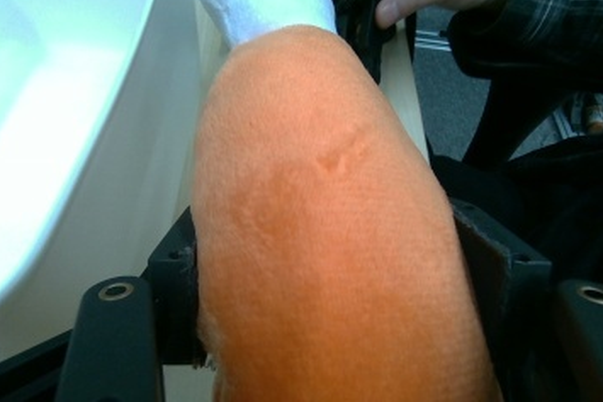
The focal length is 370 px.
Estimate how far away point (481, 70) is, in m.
0.345
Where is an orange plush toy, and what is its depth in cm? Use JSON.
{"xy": [328, 231], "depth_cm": 6.9}
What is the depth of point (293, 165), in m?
0.075
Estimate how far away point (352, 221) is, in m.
0.070
